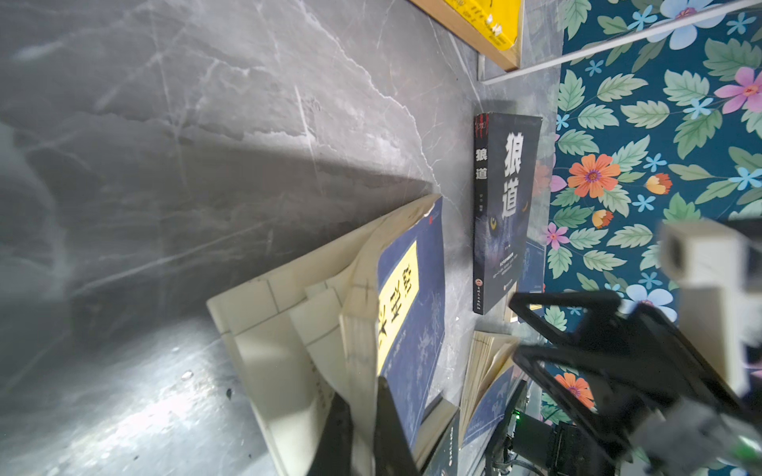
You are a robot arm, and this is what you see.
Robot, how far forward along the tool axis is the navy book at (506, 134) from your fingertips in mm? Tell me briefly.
250 mm from the fingertips.
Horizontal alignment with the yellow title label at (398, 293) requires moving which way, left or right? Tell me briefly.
Right, judging by the image.
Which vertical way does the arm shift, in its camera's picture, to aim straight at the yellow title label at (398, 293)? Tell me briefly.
Up.
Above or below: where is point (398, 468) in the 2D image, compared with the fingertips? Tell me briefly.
In the 2D image, point (398, 468) is below the fingertips.
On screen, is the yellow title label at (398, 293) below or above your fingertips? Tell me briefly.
The yellow title label at (398, 293) appears above the fingertips in the picture.
